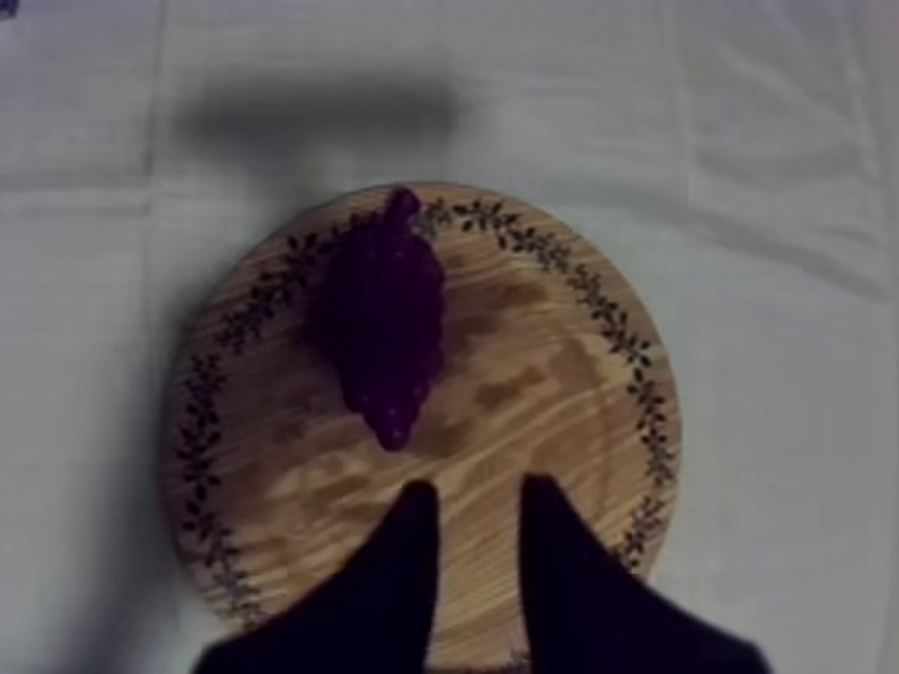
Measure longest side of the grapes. 11.3 centimeters
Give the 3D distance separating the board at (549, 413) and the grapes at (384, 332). 12.4 centimeters
